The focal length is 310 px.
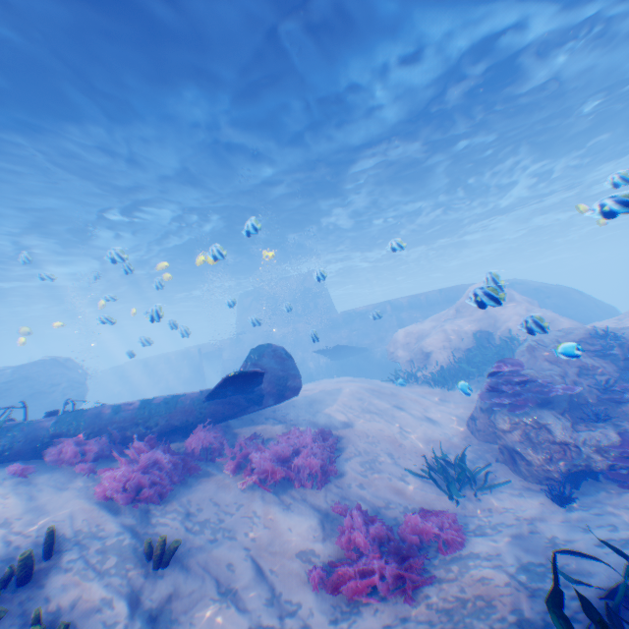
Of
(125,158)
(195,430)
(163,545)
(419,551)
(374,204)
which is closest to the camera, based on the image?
(163,545)

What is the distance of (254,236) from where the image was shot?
23344 millimetres

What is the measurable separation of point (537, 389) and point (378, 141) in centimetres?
1200

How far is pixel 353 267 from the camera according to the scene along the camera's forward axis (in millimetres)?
39281

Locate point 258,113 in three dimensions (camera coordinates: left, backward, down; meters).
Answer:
(2.03, -11.51, -7.35)

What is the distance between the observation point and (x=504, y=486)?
7.67 metres

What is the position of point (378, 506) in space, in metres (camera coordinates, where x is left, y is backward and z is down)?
(-1.49, -7.29, 4.45)

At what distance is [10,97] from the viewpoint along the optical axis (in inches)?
366

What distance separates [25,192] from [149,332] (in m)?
61.2

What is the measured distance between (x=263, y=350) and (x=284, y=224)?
14.4 metres

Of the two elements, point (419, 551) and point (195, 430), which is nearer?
point (419, 551)

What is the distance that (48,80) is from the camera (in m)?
8.95

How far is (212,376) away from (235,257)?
15346mm

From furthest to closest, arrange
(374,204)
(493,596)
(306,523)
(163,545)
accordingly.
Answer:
(374,204), (306,523), (163,545), (493,596)

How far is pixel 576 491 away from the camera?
6.86 meters

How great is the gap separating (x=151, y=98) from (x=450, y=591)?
1426cm

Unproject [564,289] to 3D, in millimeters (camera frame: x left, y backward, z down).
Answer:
(-17783, -22359, -1782)

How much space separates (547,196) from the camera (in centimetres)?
2528

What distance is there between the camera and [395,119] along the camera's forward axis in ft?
42.9

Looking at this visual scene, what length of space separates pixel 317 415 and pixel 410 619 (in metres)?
6.22

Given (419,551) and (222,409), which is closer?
(419,551)

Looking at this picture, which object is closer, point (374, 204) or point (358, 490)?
point (358, 490)

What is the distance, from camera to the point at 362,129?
13.3 meters
